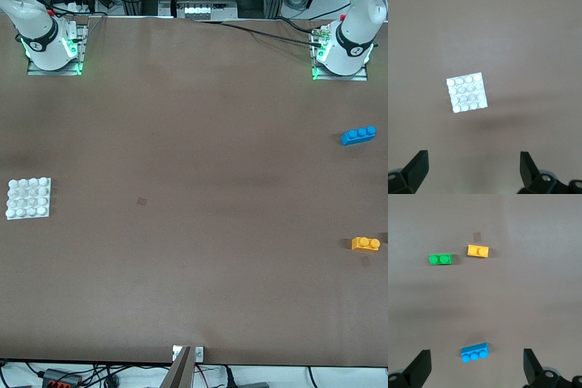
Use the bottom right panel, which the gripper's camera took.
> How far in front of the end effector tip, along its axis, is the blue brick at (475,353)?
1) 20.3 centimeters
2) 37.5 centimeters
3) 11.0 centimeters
2
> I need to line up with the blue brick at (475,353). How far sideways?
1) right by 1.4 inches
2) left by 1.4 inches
2
